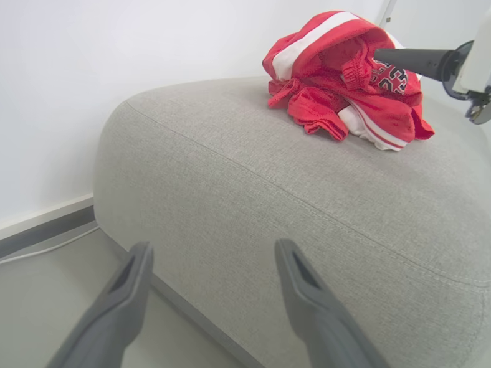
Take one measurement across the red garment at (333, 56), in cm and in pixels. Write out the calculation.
Physical size ≈ 16.3 cm
Edge pixels: (321, 14), (355, 134)
Size in pixels = √((355 - 321)² + (134 - 14)²) = 125 px
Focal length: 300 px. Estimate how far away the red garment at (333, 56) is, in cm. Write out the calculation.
Distance from the camera = focal length · physical size / size in pixels = 300 · 16.3 / 125 = 39.1 cm
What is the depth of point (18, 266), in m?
0.574
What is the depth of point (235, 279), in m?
0.369
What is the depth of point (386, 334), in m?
0.284
